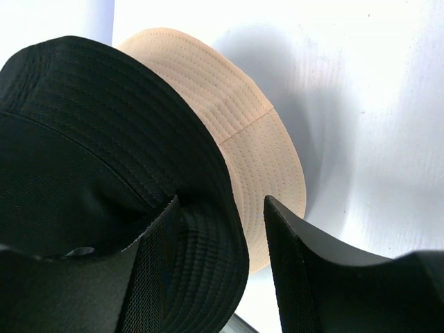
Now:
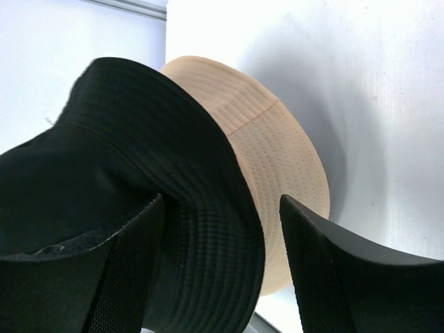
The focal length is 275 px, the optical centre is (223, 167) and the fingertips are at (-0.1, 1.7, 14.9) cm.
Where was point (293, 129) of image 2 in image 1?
[283, 142]
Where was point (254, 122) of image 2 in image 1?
[247, 130]
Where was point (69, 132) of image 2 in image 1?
[33, 132]
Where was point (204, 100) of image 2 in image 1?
[192, 93]
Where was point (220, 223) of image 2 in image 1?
[210, 247]
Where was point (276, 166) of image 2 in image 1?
[264, 181]
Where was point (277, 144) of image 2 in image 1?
[267, 157]
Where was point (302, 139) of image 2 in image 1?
[290, 153]
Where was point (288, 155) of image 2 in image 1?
[276, 170]
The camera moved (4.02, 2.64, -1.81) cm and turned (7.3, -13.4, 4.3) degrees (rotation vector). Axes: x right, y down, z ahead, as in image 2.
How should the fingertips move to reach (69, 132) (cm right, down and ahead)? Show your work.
Same point in image 1: (33, 132)
Lens distortion: small
Without the rotation = (33, 132) rotated by (-7.3, 13.4, -4.3) degrees = (116, 180)
Disparity in y = 180 - 132 = 48 px
Pixels from centre = 180 - 167 = 13 px
Depth = (focal length · move down - pixels from centre · move ahead) / disparity = (275 · 2.64 - 13 · (-1.81)) / 48 = (726 - (-23.53)) / 48 = 749.53 / 48 = 15.6 cm
Right of the camera = (x - centre x) · depth / focal length = (69 - 223) · 15.6 / 275 = -8.7 cm
Down from the camera = (y - centre y) · depth / focal length = (132 - 167) · 15.6 / 275 = -2.0 cm
From the fingertips = (right, down, depth) - fingertips = (-8.7, -2.0, 15.6) - (-0.1, 1.7, 14.9) = (-8.6, -3.7, 0.7) cm
Would the fingertips close on that exact spot? no
